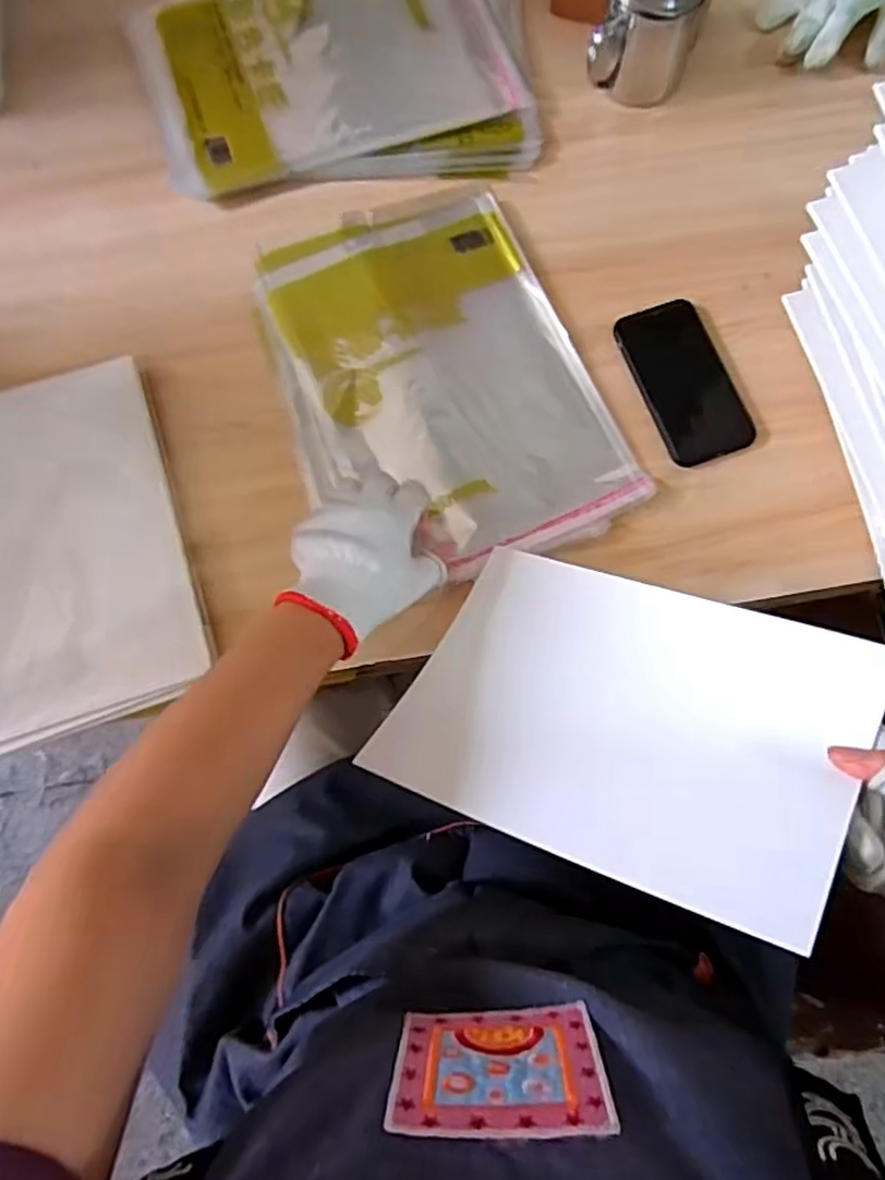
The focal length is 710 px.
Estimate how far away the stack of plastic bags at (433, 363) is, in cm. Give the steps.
Endpoints: (337, 227), (465, 581)
True size ~ 32.5 cm
Size in the image = sqrt((465 - 337)**2 + (581 - 227)**2) = 376 px
Depth = focal length * true size / size in the image = 710 * 32.5 / 376 = 61.4 cm
